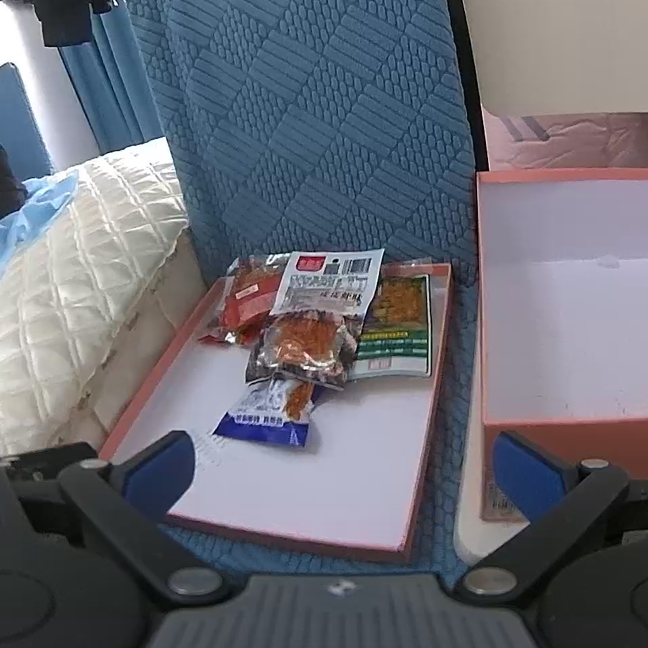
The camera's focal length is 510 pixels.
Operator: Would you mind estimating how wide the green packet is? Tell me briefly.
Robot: In reality, the green packet is 6.9 cm wide.
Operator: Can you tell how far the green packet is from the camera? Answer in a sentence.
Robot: The distance from the camera to the green packet is 49.3 cm.
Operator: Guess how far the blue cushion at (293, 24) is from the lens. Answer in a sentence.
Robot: The estimated depth of the blue cushion at (293, 24) from the camera is 44.8 cm.
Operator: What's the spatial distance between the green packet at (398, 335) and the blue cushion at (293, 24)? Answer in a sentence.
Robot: The distance separating the green packet at (398, 335) and the blue cushion at (293, 24) is roughly 33.5 cm.
